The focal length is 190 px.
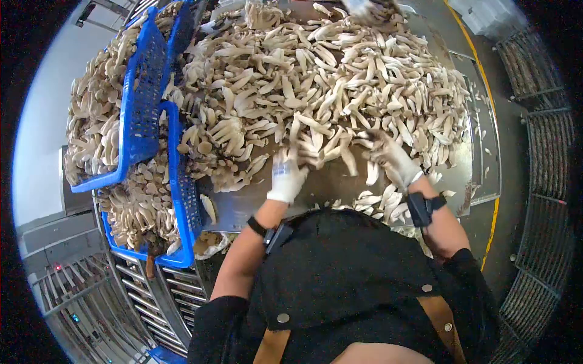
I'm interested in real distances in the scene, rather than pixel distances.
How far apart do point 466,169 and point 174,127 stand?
94.3 centimetres

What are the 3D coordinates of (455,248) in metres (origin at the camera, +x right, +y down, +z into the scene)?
(0.325, 0.125, 0.266)

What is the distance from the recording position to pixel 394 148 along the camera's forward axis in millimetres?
363

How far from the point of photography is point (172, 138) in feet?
1.285

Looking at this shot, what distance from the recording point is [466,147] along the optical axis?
0.458 m

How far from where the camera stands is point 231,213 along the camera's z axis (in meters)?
0.576

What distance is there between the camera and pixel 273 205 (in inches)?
16.60

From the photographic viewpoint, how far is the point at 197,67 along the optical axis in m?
0.409

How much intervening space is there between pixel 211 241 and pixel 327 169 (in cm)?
102.2

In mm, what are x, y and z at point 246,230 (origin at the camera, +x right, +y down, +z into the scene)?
(-108, 90, 376)

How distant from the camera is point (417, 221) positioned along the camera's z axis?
0.295 m

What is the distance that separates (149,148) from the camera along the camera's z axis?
0.367 metres

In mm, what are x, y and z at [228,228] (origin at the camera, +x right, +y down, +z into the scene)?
(-235, 138, 593)

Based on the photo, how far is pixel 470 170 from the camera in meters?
0.469

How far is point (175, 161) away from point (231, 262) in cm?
28.8

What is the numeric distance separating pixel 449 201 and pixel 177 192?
0.832 m
